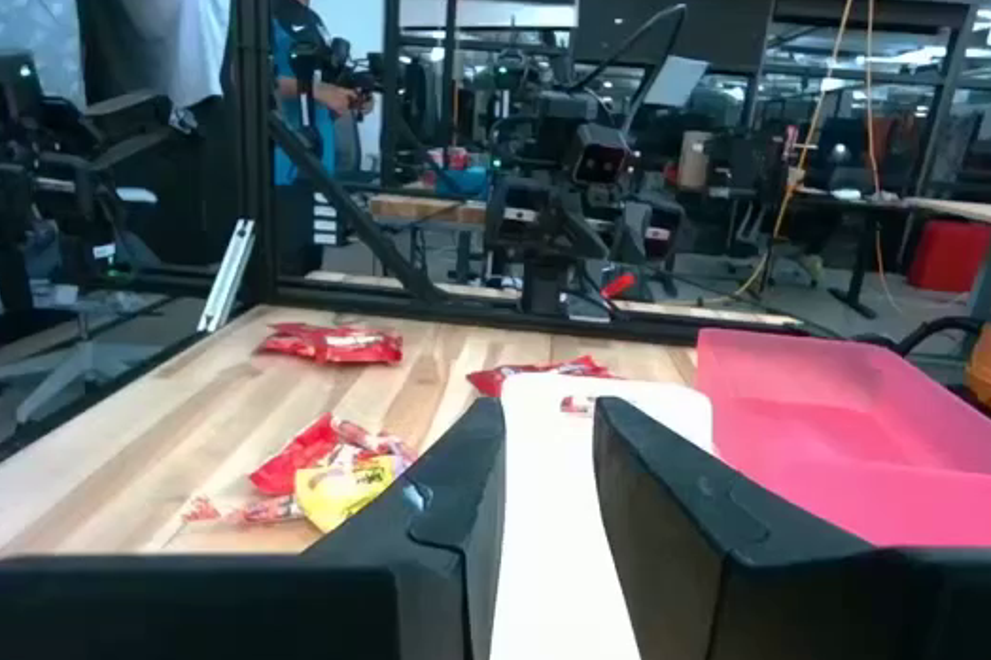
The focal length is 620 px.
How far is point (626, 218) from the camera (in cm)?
57.1
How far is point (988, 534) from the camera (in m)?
0.38
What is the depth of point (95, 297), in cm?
80.0
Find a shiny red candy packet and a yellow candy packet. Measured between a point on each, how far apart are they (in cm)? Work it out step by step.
Shiny red candy packet: pixel (326, 345), depth ≈ 63.2 cm
Yellow candy packet: pixel (339, 488), depth ≈ 37.6 cm
Gap across the image ≈ 11.6 cm
Depth gap = 63.2 − 37.6 = 25.6 cm
Total distance = √(gap across the image² + depth gap²) = √(11.6² + 25.6²) = 28.1 cm
